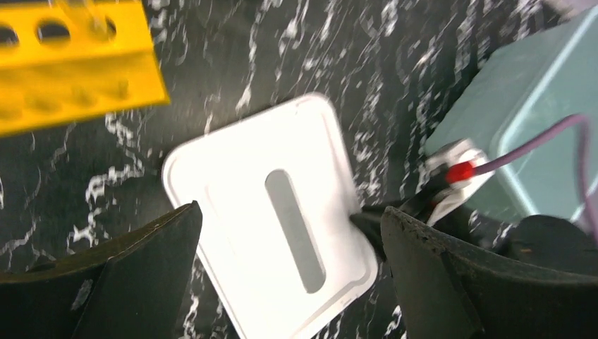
**Question:** Assuming grippers parked at each side edge of the image and the closer one picks things up, will the right gripper pick up the orange-yellow holed rack at (80, 74)?
**Answer:** no

**Question:** Which way, right or left, is the wrong direction to pan the camera to centre the orange-yellow holed rack at (80, 74)?
**Answer:** right

